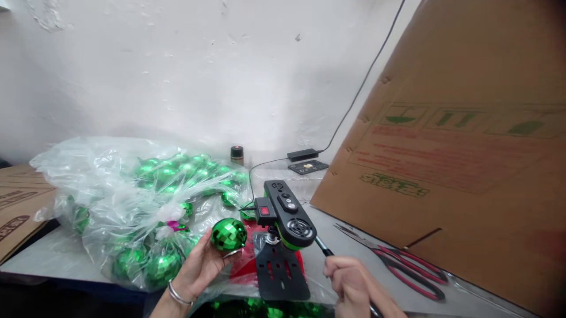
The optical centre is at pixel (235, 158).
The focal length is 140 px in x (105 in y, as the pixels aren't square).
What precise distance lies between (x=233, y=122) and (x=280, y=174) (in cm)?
40.6

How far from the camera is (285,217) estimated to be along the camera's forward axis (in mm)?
225

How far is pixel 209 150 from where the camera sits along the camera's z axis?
78.0cm

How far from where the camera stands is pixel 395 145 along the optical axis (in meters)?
0.296

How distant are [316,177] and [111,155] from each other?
659mm

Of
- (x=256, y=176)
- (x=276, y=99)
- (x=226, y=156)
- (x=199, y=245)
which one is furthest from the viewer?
(x=226, y=156)

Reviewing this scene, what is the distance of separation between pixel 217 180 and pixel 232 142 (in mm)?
345

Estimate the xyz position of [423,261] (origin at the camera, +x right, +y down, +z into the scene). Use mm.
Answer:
(469, 340, 344)

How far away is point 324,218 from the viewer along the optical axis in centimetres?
46.2

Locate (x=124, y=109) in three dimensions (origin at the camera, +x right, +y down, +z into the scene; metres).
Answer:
(-0.514, -0.303, 0.637)

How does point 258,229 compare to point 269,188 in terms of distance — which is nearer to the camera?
point 269,188

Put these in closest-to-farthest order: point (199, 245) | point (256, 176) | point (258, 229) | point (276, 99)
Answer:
point (199, 245)
point (258, 229)
point (256, 176)
point (276, 99)

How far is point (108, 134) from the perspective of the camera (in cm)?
71.0

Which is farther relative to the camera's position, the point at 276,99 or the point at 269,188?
the point at 276,99

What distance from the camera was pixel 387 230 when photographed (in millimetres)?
376

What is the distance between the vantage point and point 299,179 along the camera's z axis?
499 mm

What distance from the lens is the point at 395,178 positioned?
1.039 ft

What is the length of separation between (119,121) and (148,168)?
1.477ft

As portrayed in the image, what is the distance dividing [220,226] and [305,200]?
16.22 inches

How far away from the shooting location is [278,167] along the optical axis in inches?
22.61

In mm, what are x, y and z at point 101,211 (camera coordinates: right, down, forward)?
(-299, 154, 307)

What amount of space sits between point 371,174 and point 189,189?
490 millimetres
